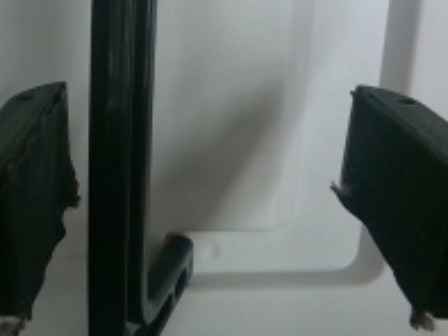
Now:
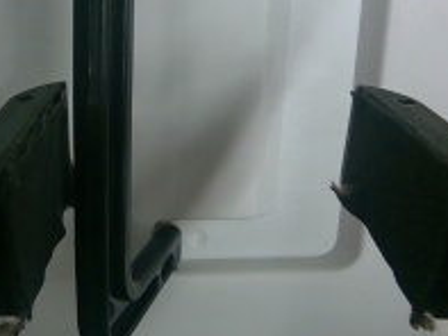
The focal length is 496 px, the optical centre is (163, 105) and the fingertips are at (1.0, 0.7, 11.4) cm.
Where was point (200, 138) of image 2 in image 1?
[218, 146]
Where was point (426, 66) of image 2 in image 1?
out of view
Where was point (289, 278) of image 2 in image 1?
[308, 293]
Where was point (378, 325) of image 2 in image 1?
out of view
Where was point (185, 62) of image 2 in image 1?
[203, 64]
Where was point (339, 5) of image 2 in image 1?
[367, 4]
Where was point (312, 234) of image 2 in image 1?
[332, 247]
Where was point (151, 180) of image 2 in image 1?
[166, 191]
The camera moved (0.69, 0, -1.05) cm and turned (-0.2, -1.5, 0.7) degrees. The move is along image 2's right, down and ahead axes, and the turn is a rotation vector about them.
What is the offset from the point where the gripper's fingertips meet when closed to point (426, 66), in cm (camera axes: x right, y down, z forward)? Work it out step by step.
Match in image 1: out of view, so can't triangulate
Estimated depth ≈ 13.7 cm
Right of the camera = (x - centre x) × depth / focal length = (426 - 163) × 13.7 / 496 = 7.3 cm
Down from the camera = (y - centre y) × depth / focal length = (66 - 105) × 13.7 / 496 = -1.1 cm
Offset = (right, down, depth) - fingertips = (7.3, -1.1, 13.7) - (1.0, 0.7, 11.4) = (6.3, -1.8, 2.3) cm
Would the fingertips close on that exact spot? no
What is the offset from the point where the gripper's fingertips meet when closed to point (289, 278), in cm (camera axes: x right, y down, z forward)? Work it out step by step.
Match in image 1: (308, 293)
Lens distortion: small
Corrected for the turn = (308, 293) rotated by (0.2, 1.5, -0.7) degrees = (324, 291)
Disparity in x = 324 - 289 = 35 px
Pixels from centre = 324 - 163 = 161 px
Depth = (focal length × move right - pixels from centre × move ahead) / disparity = (496 × 0.69 - 161 × (-1.05)) / 35 = (342.24 - (-169.05)) / 35 = 511.29 / 35 = 14.6 cm
Right of the camera = (x - centre x) × depth / focal length = (289 - 163) × 14.6 / 496 = 3.7 cm
Down from the camera = (y - centre y) × depth / focal length = (278 - 105) × 14.6 / 496 = 5.1 cm
Offset = (right, down, depth) - fingertips = (3.7, 5.1, 14.6) - (1.0, 0.7, 11.4) = (2.7, 4.4, 3.2) cm
Would the fingertips close on that exact spot? no
